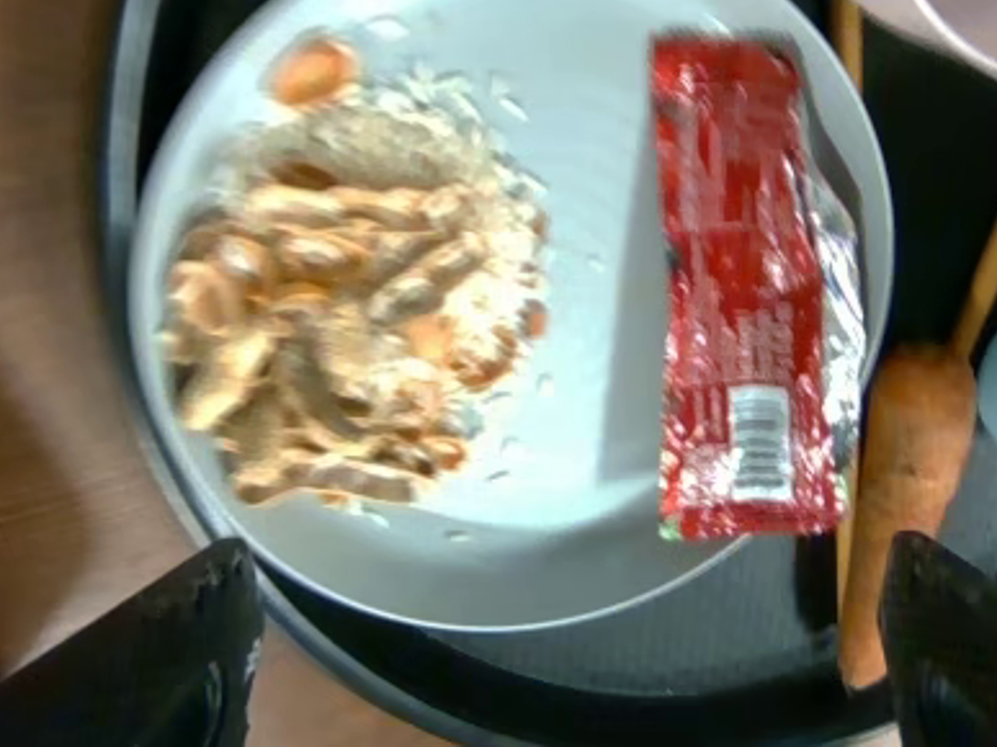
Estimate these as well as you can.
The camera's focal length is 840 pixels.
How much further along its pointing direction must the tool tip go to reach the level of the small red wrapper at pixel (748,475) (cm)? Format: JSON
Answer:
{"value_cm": 11.7}
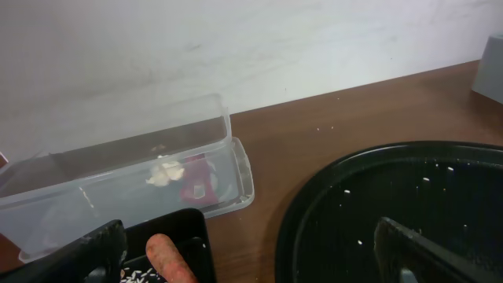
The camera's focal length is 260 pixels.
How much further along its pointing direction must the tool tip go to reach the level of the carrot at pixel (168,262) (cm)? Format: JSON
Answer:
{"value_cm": 10.7}
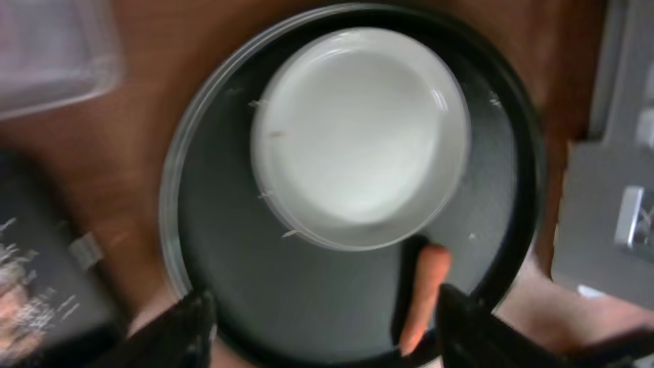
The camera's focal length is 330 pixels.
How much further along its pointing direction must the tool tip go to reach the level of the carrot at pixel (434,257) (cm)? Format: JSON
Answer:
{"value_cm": 18.4}
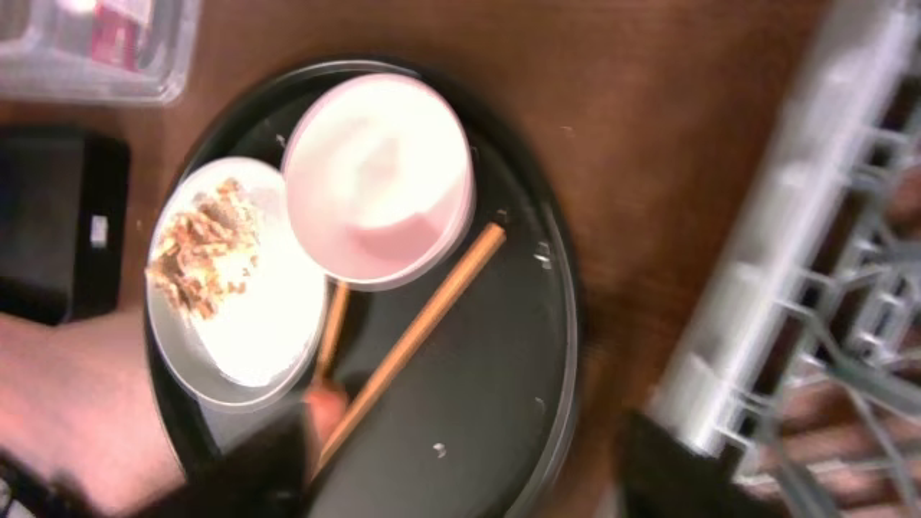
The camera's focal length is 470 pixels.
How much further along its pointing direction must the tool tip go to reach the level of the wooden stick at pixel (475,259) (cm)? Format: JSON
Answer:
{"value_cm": 19.1}
